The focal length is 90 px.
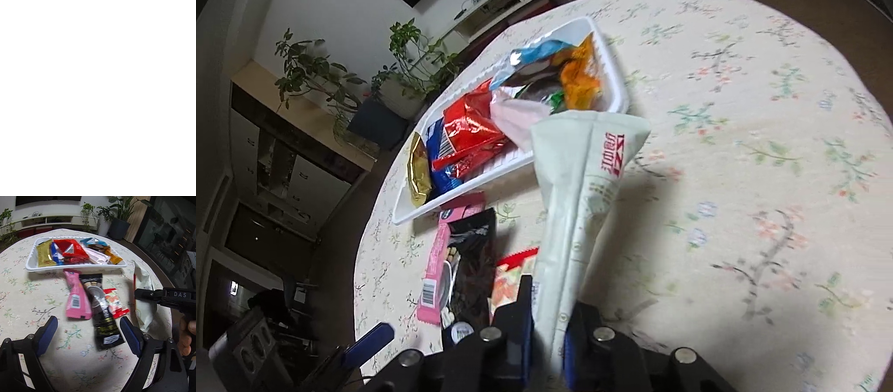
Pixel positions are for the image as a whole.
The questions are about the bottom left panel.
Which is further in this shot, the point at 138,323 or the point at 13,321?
the point at 138,323

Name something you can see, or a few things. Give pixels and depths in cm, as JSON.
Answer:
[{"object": "red-and-white packet", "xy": [114, 303], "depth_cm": 19.1}, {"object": "black packet", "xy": [103, 316], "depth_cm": 14.7}]

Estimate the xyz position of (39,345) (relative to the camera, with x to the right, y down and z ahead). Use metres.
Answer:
(-0.048, 0.044, 0.058)

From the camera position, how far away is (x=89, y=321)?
170 millimetres

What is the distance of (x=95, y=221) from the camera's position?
155.2 centimetres

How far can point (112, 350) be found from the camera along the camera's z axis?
0.485ft

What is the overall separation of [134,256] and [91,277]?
0.36m

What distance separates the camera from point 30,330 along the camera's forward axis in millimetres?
122

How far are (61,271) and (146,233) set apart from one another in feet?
9.84

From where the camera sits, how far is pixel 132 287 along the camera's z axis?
27.1 centimetres

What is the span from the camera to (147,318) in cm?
16.4

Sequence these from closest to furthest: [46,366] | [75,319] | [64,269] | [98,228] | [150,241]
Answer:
[46,366] → [75,319] → [64,269] → [98,228] → [150,241]

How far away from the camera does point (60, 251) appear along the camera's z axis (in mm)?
255

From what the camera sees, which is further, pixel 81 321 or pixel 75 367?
pixel 81 321

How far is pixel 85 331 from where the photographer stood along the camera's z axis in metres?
0.16

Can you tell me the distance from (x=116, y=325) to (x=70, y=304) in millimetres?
87

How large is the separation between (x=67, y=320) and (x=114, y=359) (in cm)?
11.4

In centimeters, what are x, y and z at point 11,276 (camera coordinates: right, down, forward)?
(-22.8, -4.8, 16.6)
